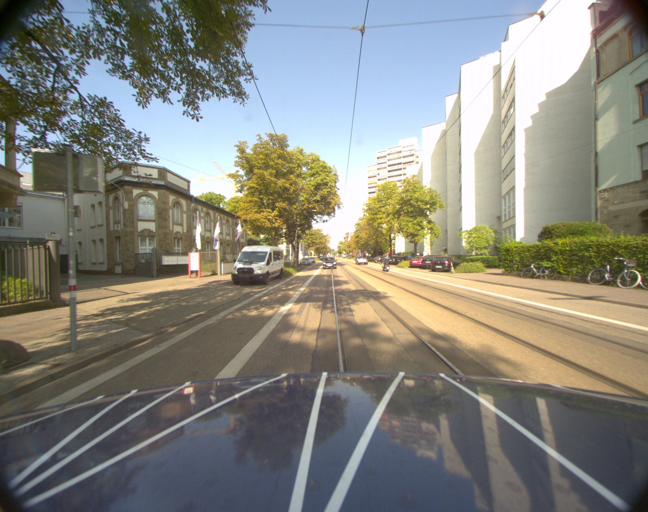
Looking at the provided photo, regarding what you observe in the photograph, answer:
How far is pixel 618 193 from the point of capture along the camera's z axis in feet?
44.5

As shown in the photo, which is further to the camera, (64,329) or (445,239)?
(445,239)

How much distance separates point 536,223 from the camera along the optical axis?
20577 mm

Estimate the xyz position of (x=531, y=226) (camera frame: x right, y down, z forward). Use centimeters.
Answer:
(1878, -291, 2075)

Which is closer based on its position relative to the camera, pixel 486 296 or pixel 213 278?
pixel 486 296

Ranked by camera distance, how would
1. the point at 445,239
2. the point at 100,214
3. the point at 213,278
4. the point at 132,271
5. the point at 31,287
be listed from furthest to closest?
the point at 445,239
the point at 100,214
the point at 132,271
the point at 213,278
the point at 31,287

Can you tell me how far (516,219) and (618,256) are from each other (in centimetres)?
1437

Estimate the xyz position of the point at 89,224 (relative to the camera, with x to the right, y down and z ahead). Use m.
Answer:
(-23.99, -3.44, 23.20)

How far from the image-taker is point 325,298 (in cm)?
888

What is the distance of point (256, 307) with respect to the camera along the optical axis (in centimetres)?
790

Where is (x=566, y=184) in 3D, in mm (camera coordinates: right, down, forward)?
(20787, -6390, 19582)

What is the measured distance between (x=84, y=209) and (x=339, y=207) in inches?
1061

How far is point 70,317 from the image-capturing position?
22.0ft

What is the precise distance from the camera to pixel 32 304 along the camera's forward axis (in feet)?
22.2

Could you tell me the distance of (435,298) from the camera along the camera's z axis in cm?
831

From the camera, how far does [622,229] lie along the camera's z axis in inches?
528

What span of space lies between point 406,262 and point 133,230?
28.6 meters

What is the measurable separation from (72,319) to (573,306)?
48.9 feet

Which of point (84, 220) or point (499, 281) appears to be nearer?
point (499, 281)

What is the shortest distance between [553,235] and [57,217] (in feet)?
150

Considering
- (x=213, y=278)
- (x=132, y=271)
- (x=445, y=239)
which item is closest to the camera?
(x=213, y=278)

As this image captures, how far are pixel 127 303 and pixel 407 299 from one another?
10.3 meters

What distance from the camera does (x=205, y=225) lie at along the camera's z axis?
27475mm
